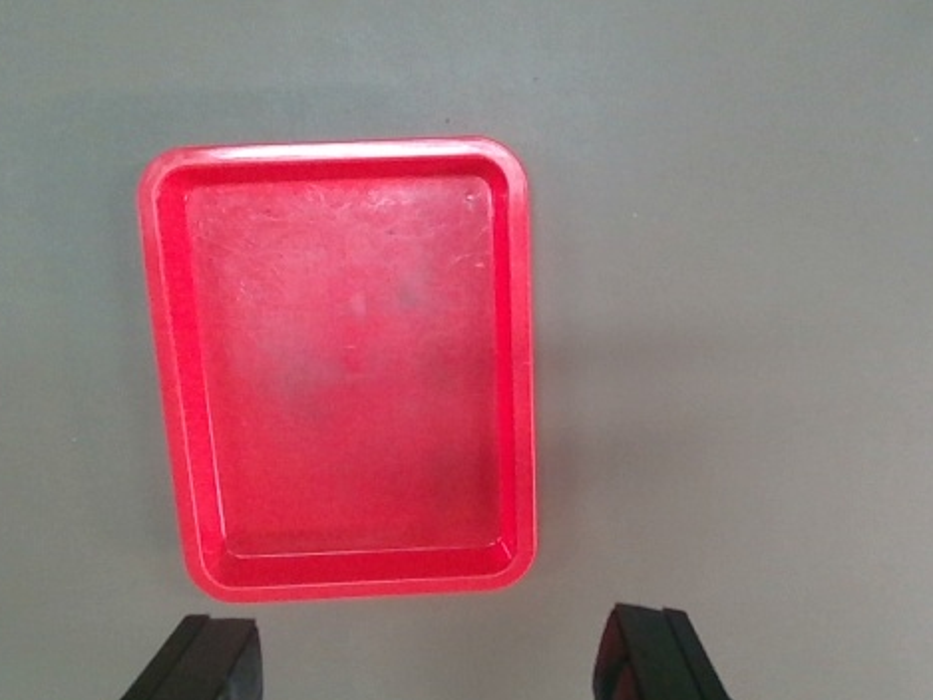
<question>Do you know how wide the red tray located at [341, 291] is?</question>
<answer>0.260 metres.</answer>
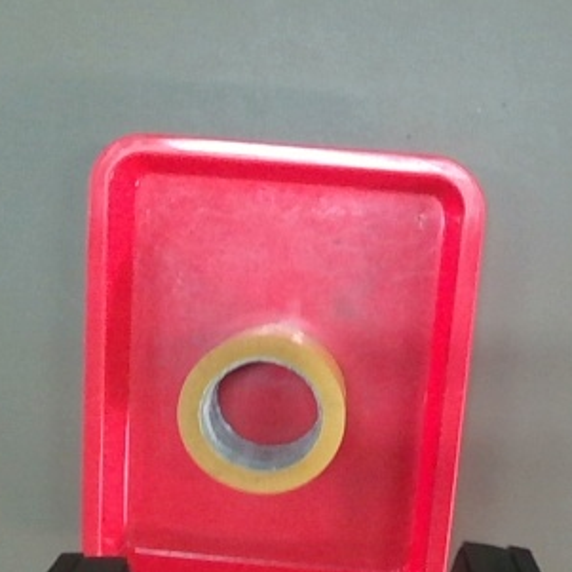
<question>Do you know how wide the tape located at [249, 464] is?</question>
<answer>0.112 metres.</answer>
